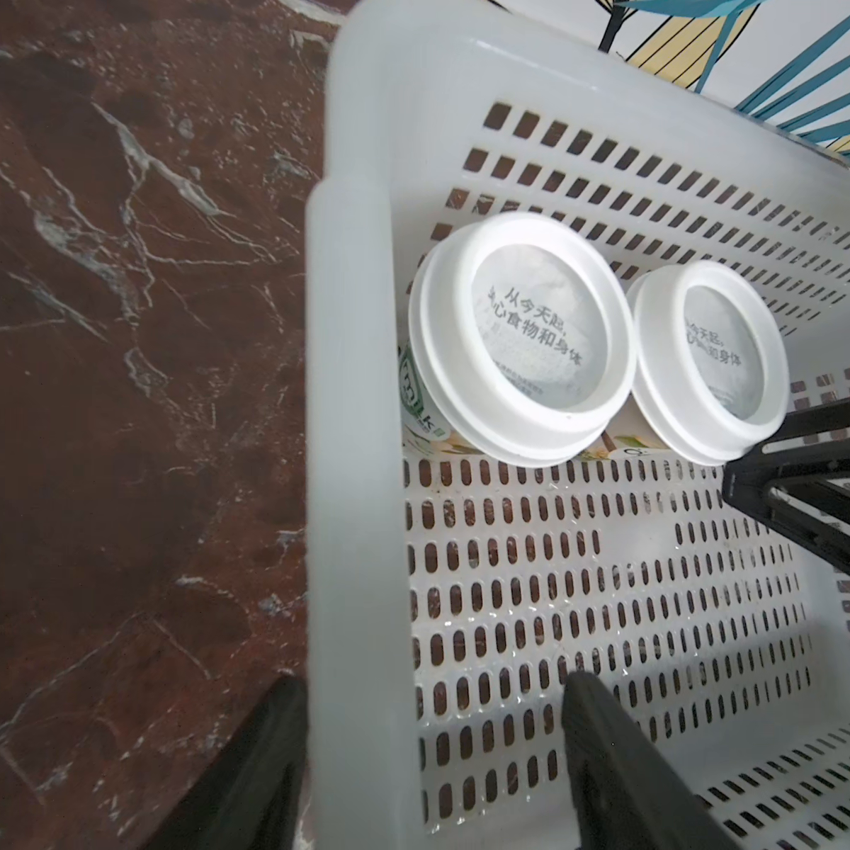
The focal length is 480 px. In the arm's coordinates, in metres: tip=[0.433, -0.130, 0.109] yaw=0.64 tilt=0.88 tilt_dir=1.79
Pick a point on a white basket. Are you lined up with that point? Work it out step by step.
White basket: at (829, 745)
Going straight down, the gripper lands at: (324, 646)
Offset right in the picture ≈ 0.249 m
Offset up in the picture ≈ -0.052 m
Picture right, in the arm's axes = (cos(yaw), sin(yaw)) = (cos(0.64), sin(0.64)) = (0.802, 0.597)
Picture up, in the arm's axes = (-sin(yaw), cos(yaw)) = (-0.597, 0.802)
Move = offset right × picture right + offset up × picture up = 0.249 × (0.802, 0.597) + (-0.052) × (-0.597, 0.802) = (0.231, 0.107) m
New position = tip + move = (0.433, -0.130) + (0.231, 0.107) = (0.664, -0.023) m
Length of the move = √(0.231² + 0.107²) = 0.255 m
Lined up (within 0.02 m)? 0.255 ≥ 0.02, so no
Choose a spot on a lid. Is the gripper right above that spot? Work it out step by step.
Lid: at (712, 382)
Going straight down, the gripper lands at: (324, 646)
Offset right in the picture ≈ 0.114 m
Offset up in the picture ≈ 0.085 m
Picture right, in the arm's axes = (cos(yaw), sin(yaw)) = (cos(0.64), sin(0.64)) = (0.802, 0.597)
Picture up, in the arm's axes = (-sin(yaw), cos(yaw)) = (-0.597, 0.802)
Move = offset right × picture right + offset up × picture up = 0.114 × (0.802, 0.597) + 0.085 × (-0.597, 0.802) = (0.041, 0.136) m
New position = tip + move = (0.433, -0.130) + (0.041, 0.136) = (0.474, 0.006) m
Length of the move = √(0.041² + 0.136²) = 0.142 m
Lined up (within 0.02 m)? 0.142 ≥ 0.02, so no
